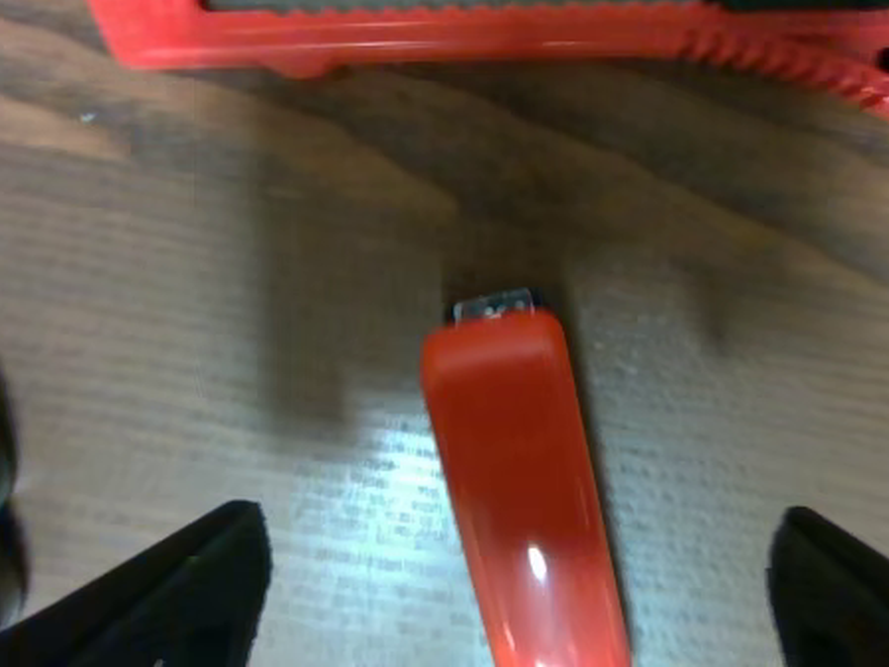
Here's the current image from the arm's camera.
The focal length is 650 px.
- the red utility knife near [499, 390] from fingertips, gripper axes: 0.1 centimeters left, 2.8 centimeters up and 0.2 centimeters back
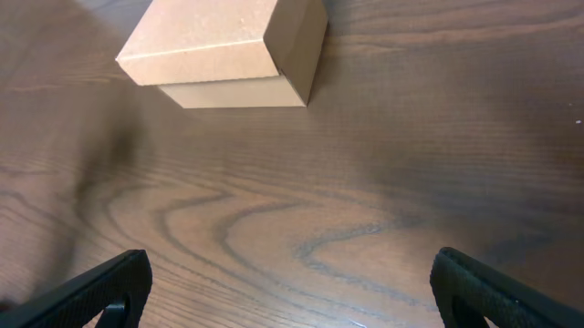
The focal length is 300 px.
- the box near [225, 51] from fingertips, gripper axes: 6.0 centimeters left, 5.2 centimeters up and 21.6 centimeters forward
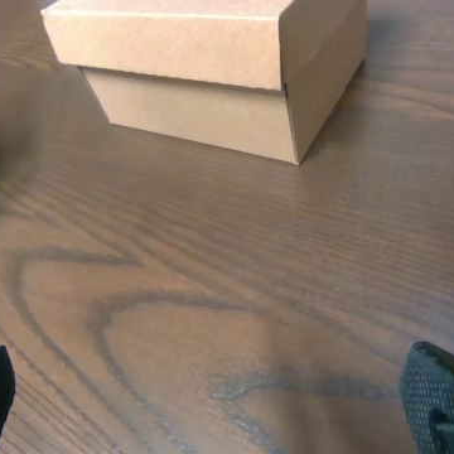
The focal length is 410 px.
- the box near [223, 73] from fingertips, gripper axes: 1.0 centimeters right, 5.2 centimeters up and 19.0 centimeters forward
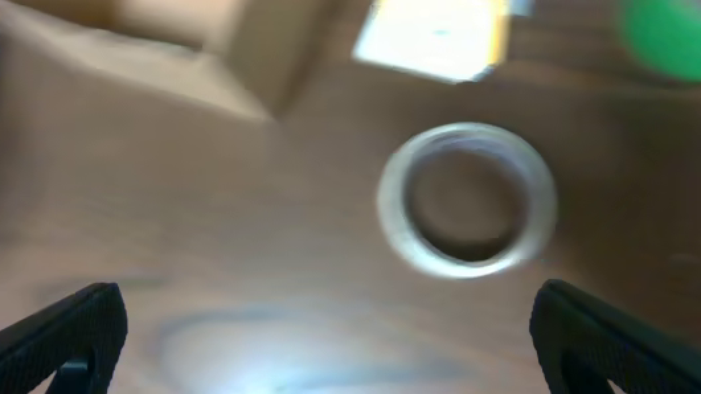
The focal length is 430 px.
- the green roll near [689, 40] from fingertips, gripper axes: 20.4 centimeters right, 3.1 centimeters up and 17.5 centimeters forward
